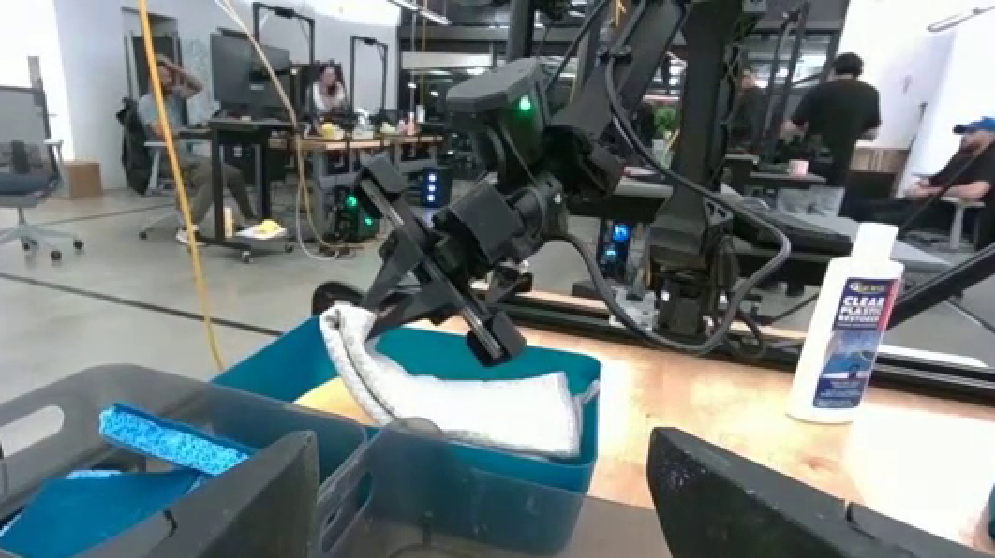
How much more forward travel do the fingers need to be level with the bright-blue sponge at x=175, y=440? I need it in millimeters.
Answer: 166 millimetres
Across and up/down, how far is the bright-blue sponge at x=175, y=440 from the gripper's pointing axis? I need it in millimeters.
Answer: left by 132 millimetres, down by 91 millimetres
